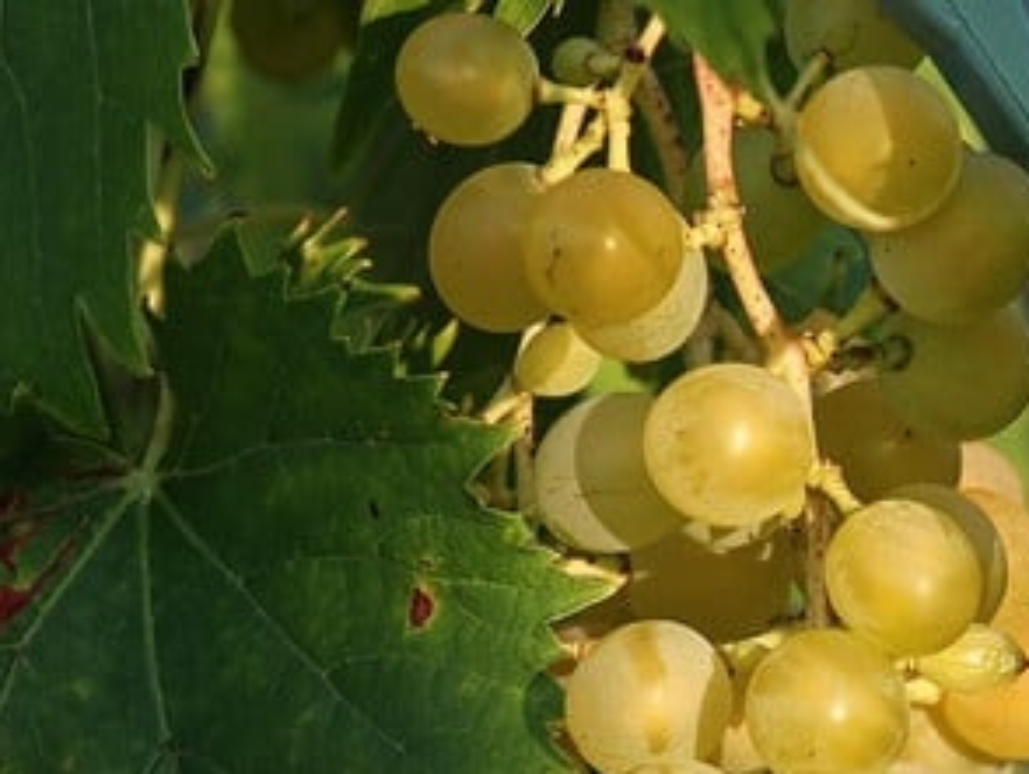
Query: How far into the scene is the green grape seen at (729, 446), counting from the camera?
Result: Around 48.9 cm
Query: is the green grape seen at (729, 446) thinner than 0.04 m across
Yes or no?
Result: Yes
